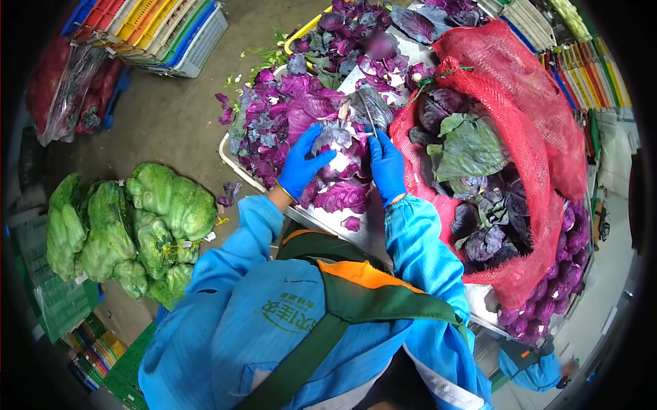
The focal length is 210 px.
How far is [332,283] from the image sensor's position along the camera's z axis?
0.212 m

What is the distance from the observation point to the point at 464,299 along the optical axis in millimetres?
263

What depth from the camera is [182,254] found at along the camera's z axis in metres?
1.160

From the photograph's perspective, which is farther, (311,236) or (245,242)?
(311,236)

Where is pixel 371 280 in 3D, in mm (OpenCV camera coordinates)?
(56, 96, 239)

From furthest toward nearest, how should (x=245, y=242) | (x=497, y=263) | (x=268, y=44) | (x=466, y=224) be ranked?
(x=268, y=44) → (x=466, y=224) → (x=497, y=263) → (x=245, y=242)

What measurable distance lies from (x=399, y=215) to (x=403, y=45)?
1.613ft

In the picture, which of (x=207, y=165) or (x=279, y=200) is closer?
(x=279, y=200)

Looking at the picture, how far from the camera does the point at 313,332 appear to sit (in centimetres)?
15.8

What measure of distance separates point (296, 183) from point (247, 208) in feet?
0.328

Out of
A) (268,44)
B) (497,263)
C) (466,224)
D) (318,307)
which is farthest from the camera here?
(268,44)

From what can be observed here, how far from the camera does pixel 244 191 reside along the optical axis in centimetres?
124.8

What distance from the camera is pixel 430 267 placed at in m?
0.312

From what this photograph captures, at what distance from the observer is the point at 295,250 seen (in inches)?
17.10

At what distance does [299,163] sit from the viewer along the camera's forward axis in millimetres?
381

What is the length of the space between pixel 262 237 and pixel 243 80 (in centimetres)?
124.9

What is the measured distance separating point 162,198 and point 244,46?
113.2 cm

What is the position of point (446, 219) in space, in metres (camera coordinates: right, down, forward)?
(0.336, 0.048, 0.518)

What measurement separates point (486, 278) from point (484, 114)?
0.399 metres

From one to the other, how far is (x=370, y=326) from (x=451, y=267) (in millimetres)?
217

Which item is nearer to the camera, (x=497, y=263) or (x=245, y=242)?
(x=245, y=242)

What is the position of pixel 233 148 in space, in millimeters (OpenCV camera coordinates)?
(-468, -273, 965)

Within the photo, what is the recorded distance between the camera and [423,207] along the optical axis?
1.128 feet
